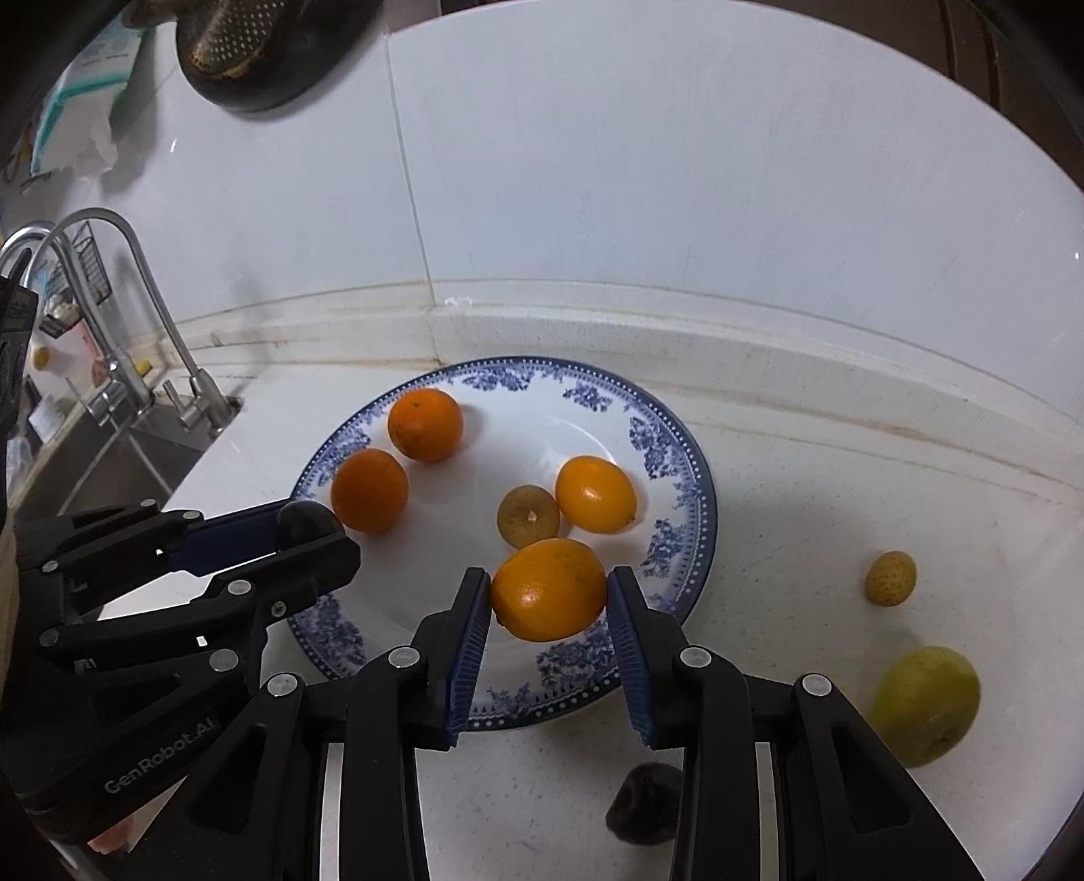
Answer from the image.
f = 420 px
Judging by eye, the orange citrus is 109 mm from the camera.
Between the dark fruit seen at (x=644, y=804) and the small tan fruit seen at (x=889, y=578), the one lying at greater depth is the small tan fruit.
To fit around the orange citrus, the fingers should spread 34 mm.
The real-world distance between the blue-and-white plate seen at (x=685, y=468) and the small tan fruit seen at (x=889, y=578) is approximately 113 mm.
